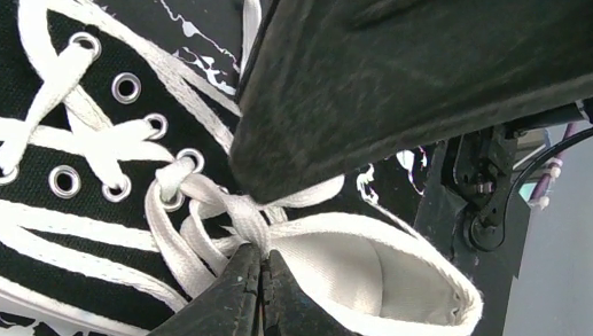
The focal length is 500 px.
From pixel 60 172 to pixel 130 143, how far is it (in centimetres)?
2.0

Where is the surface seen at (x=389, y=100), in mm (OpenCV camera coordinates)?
(16, -11, 86)

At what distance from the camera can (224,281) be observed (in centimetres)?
11.0

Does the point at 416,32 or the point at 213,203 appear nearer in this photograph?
the point at 416,32

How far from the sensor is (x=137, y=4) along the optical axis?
0.662 ft

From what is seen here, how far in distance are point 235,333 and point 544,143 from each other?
426 millimetres

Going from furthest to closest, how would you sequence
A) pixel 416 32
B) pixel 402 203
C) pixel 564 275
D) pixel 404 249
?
pixel 564 275 > pixel 402 203 > pixel 404 249 > pixel 416 32

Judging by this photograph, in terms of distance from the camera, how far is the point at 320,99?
0.279 ft

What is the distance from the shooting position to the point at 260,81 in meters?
0.085

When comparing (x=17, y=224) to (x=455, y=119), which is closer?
(x=455, y=119)

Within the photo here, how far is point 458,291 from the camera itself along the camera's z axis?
0.582 ft

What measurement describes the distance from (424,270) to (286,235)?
63 mm

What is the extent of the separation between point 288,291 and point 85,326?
0.227ft

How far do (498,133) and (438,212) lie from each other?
94 mm

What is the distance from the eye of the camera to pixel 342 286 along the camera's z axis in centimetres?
19.8

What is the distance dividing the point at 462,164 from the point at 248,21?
0.599 ft

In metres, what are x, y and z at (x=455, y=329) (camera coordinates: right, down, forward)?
(0.053, 0.054, 0.165)

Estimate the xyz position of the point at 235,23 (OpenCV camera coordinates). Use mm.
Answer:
(-29, -67, 235)

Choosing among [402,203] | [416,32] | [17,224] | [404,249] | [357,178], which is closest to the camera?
[416,32]

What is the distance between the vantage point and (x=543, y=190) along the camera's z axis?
0.430 metres

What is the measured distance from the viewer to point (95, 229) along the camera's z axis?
12.8 cm

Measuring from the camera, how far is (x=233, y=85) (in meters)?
0.229
